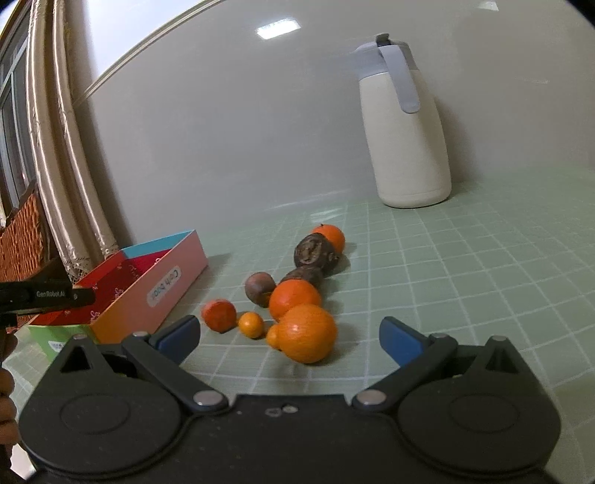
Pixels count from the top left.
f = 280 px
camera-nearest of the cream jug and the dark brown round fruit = The dark brown round fruit.
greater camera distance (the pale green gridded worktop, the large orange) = The pale green gridded worktop.
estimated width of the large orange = 3.9 centimetres.
